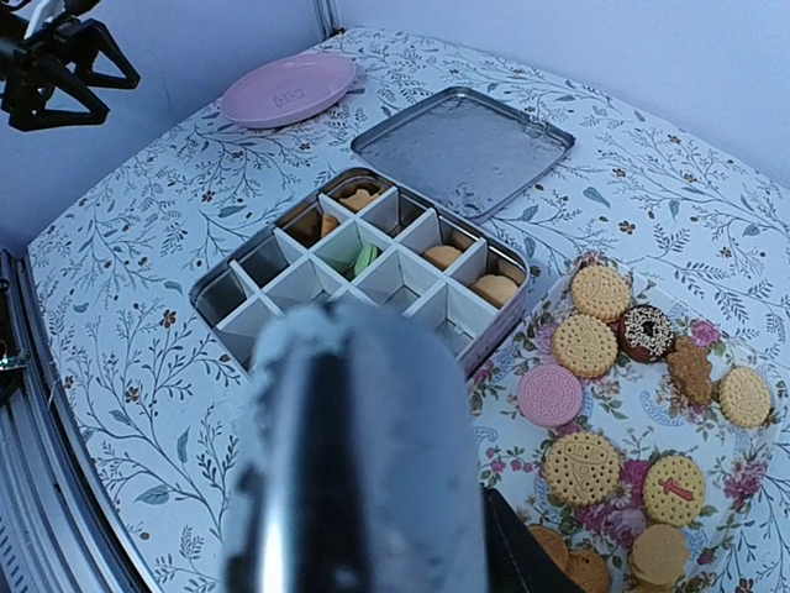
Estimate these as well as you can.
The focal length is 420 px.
What distance along the pointing axis separates the jaws from the grey divided box at pixel (300, 278), in centimeters? Tell me briefly.
Answer:
20.9 cm along the approach axis.
So if I just push forward from here, do I pass within 3 cm of the grey divided box at pixel (300, 278)?
Answer:
No
